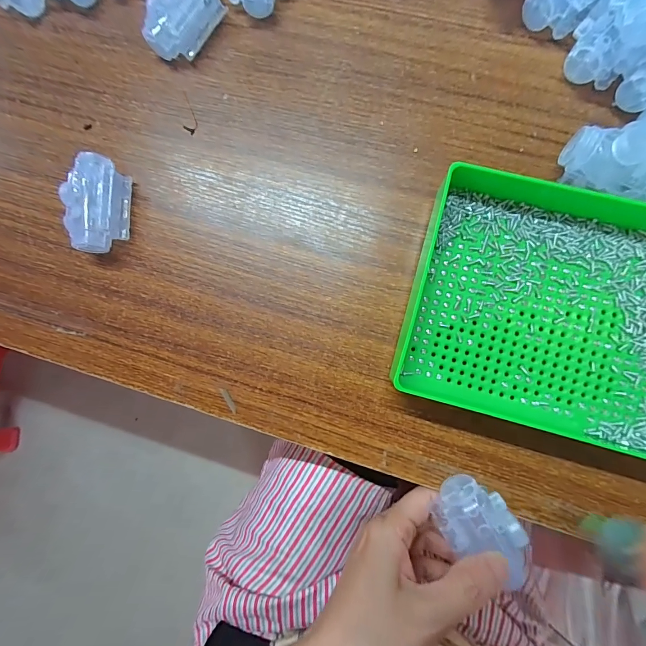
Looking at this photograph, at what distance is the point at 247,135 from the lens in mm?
261

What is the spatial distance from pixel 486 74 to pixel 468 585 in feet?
1.13

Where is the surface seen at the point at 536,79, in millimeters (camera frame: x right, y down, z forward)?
(158, -181, 252)

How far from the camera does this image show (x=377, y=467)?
241 millimetres

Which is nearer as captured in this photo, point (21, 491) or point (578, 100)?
point (578, 100)

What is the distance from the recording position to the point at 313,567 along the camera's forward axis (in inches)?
11.85

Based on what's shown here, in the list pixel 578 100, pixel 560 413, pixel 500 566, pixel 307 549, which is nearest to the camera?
pixel 500 566

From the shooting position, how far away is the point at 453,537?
210 mm

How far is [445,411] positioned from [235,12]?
35.2cm

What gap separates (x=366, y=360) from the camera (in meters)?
0.25

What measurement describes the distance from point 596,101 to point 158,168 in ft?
1.09

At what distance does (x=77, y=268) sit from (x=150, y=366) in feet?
0.33

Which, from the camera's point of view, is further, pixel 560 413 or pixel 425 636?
pixel 560 413

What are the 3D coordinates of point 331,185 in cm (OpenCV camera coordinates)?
(0.6, -10.6, 25.6)

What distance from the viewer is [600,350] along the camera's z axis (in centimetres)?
22.6

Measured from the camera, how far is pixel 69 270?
259 mm

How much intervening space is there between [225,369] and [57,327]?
5.45 inches

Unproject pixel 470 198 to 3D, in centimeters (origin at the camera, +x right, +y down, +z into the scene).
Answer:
(10.1, -8.6, 23.4)

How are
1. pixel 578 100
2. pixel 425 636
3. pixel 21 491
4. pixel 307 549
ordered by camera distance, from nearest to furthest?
1. pixel 425 636
2. pixel 578 100
3. pixel 307 549
4. pixel 21 491

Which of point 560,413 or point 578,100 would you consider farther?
point 578,100

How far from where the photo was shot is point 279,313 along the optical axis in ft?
0.83

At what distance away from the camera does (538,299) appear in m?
0.23

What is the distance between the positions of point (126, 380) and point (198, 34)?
0.912 ft
